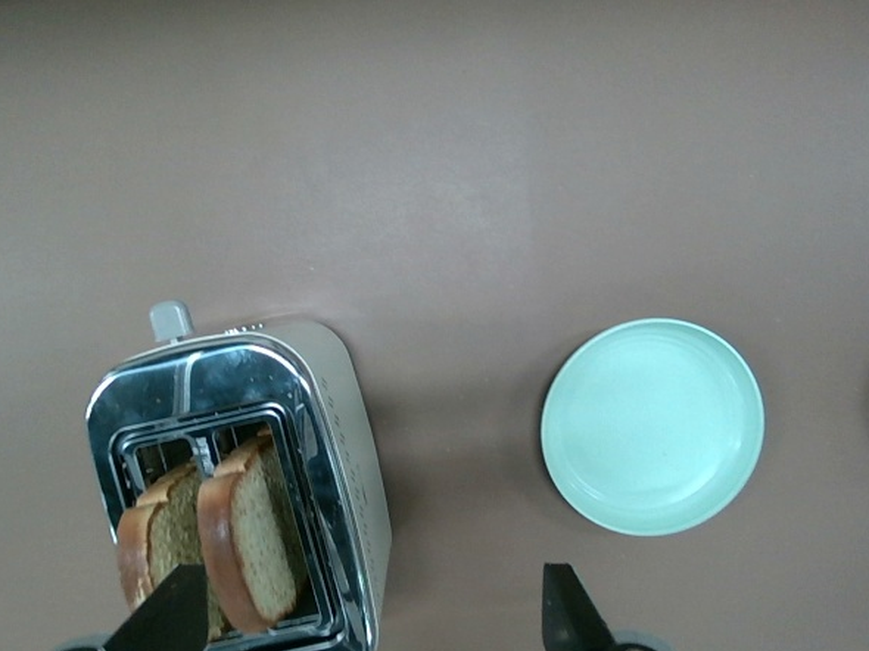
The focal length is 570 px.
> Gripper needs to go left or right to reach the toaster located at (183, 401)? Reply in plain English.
With the gripper as reference, the toaster located at (183, 401) sits to the left.
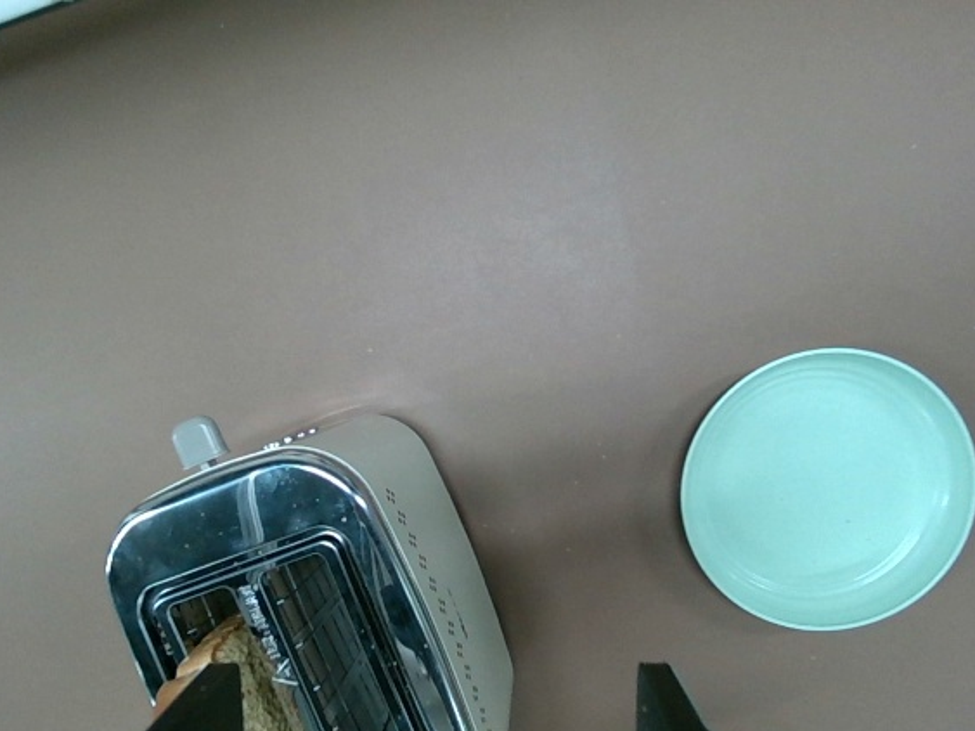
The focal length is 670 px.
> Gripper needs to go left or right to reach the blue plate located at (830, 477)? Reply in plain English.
With the gripper as reference, the blue plate located at (830, 477) sits to the right.
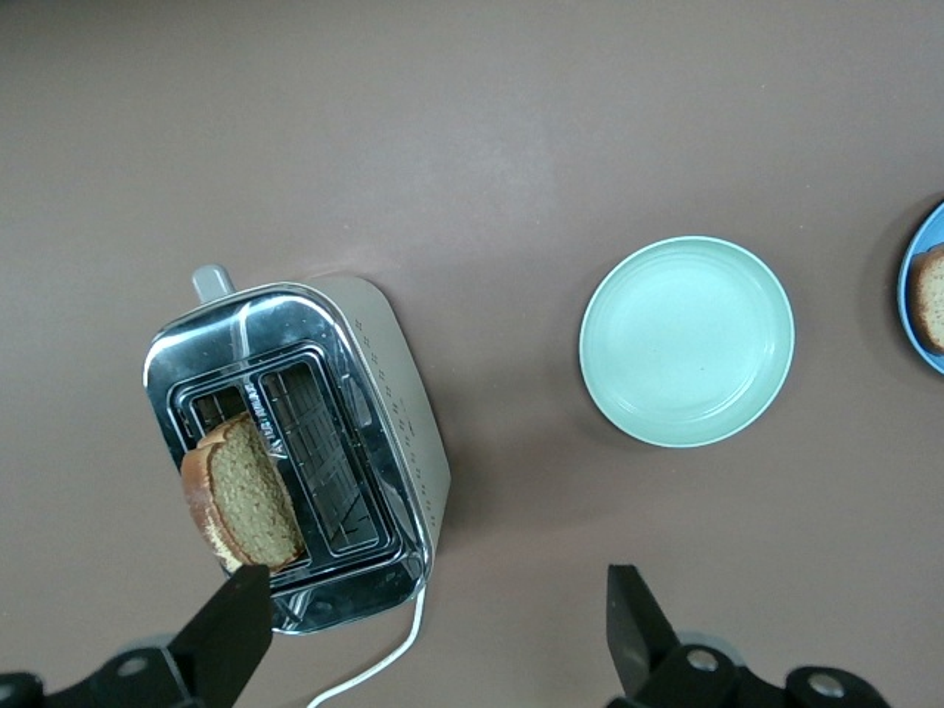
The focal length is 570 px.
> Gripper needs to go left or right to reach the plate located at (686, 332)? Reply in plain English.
With the gripper as reference, the plate located at (686, 332) sits to the right.
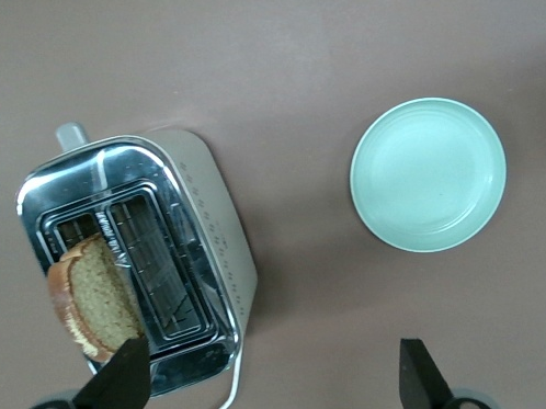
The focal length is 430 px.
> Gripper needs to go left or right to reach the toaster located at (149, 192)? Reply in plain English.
With the gripper as reference, the toaster located at (149, 192) sits to the left.
